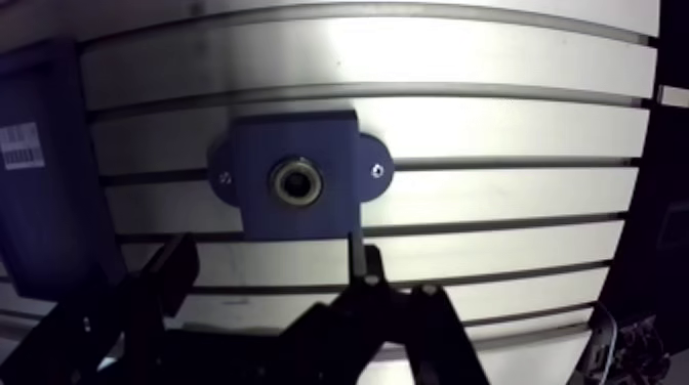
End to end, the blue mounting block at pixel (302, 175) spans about 11.8 cm.
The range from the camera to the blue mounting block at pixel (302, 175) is 22.9 cm.
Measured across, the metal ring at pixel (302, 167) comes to 3.0 cm.
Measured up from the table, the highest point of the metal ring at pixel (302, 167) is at 2.8 cm.
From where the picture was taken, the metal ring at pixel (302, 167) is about 22.4 cm away.
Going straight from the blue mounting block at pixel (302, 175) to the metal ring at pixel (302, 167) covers 0.7 cm.
